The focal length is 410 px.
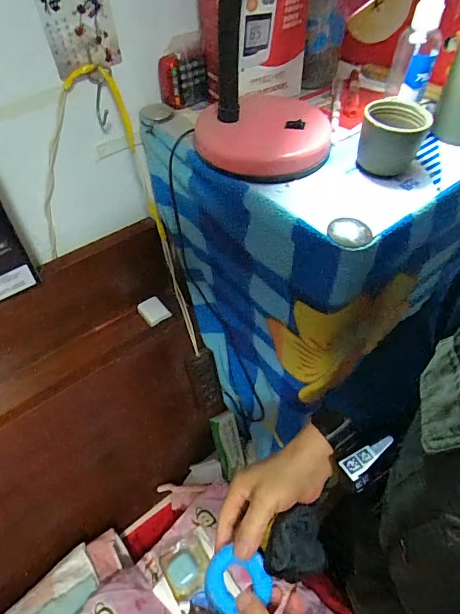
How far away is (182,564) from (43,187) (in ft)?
2.103

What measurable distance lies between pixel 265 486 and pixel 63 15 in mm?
529

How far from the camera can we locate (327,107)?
512mm

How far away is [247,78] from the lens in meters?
0.495

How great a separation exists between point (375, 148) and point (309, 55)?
0.190m

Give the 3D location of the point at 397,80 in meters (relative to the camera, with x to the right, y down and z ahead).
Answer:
(0.179, -0.242, 0.438)

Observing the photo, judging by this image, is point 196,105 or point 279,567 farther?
point 196,105

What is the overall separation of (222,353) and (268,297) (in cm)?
25.5

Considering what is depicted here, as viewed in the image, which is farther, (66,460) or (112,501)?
(112,501)

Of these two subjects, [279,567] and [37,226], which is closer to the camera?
[279,567]

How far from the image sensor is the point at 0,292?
0.504 m

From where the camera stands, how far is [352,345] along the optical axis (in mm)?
462

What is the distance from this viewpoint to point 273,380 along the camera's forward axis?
1.924 ft

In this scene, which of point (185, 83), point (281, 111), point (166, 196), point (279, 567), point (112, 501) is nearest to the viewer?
point (279, 567)

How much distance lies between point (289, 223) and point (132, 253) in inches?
13.28

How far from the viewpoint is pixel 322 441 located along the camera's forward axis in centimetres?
44.5

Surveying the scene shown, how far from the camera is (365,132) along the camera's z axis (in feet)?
1.379

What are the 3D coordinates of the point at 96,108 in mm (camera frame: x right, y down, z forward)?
(-161, -240, 495)

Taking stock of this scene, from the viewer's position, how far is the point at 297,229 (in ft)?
1.210

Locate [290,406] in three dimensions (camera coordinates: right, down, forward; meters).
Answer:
(0.087, 0.142, 0.588)

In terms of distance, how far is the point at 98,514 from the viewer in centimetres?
77.6

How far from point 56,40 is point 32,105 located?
2.79 inches

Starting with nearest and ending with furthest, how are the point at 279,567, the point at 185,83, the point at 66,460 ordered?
the point at 279,567 → the point at 185,83 → the point at 66,460
